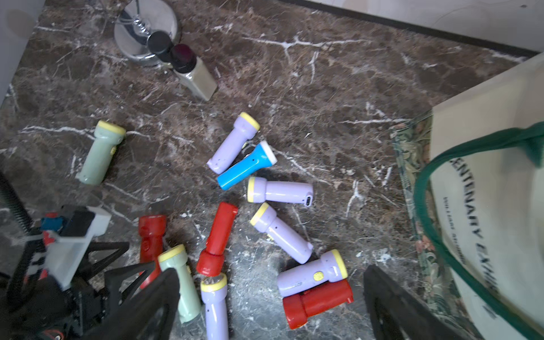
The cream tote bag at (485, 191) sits 0.242 metres from the gripper's fingertips.
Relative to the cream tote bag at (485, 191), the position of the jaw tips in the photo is lower.
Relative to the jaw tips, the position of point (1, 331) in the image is lower.
